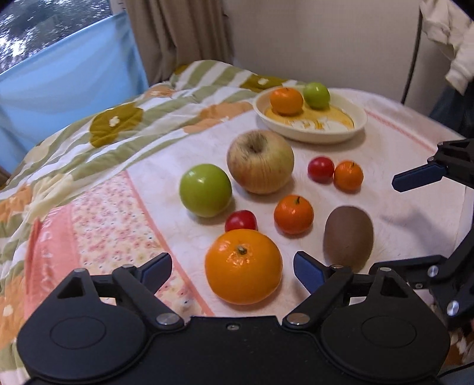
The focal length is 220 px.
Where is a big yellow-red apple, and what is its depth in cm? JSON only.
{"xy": [260, 162], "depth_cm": 21.3}
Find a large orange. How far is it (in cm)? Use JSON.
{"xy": [243, 267], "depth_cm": 15.2}
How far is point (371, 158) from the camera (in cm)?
28.2
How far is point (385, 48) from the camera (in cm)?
58.9
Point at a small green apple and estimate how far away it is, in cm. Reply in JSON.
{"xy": [317, 94], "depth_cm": 35.3}
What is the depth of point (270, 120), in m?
0.303
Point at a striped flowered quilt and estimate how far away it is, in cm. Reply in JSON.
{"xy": [119, 124], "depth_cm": 77.6}
